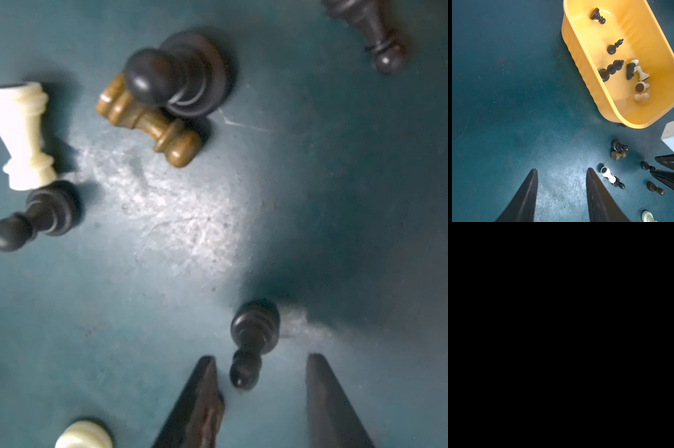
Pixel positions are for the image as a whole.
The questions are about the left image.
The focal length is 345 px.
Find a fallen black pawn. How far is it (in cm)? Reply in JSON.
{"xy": [253, 338], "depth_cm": 10.8}
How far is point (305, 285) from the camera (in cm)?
11.2
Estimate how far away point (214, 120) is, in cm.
10.4
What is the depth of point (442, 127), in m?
0.10
